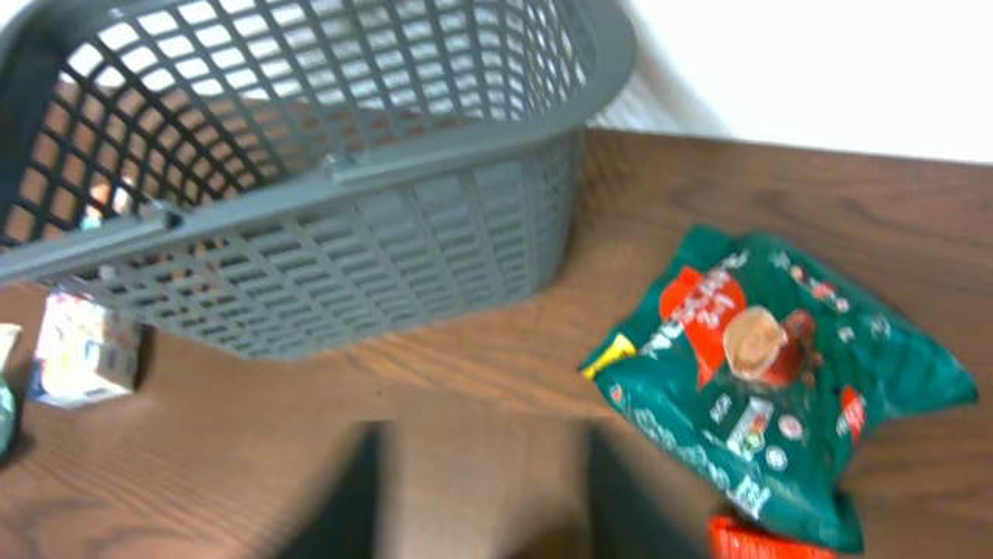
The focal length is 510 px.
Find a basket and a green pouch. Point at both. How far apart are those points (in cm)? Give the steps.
Basket: pixel (332, 138), depth ≈ 57.1 cm
Green pouch: pixel (761, 364), depth ≈ 38.3 cm
Difference across the image ≈ 44.6 cm
Depth difference = 57.1 − 38.3 = 18.8 cm
Straight-line distance = √(difference across the image² + depth difference²) = √(44.6² + 18.8²) = 48.4 cm
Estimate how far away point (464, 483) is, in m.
0.44
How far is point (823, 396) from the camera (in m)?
0.37
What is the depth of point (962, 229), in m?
0.48
